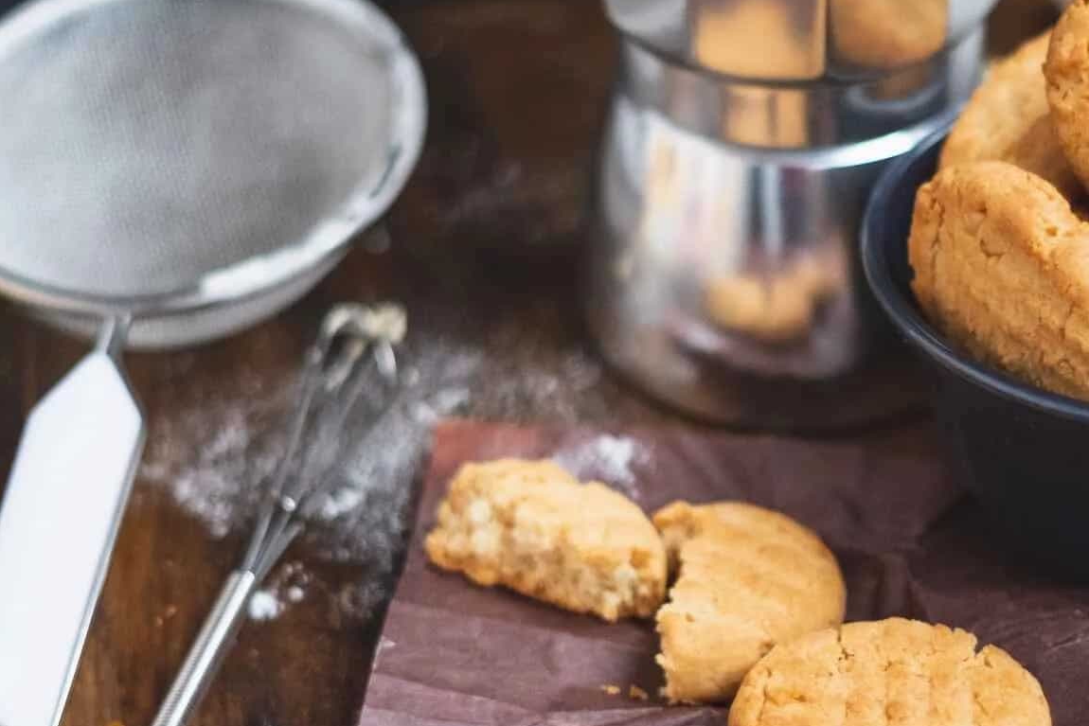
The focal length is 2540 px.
The broken cookie half at (549, 540) is at a depth of 53 cm.
The actual distance between the metal whisk at (282, 518) and the broken cookie half at (549, 540) is close to 7 cm.
The metal whisk sits 56 cm from the camera.
Measured from the camera, the farther of the spot at pixel (872, 396) and the spot at pixel (516, 686) is the spot at pixel (872, 396).
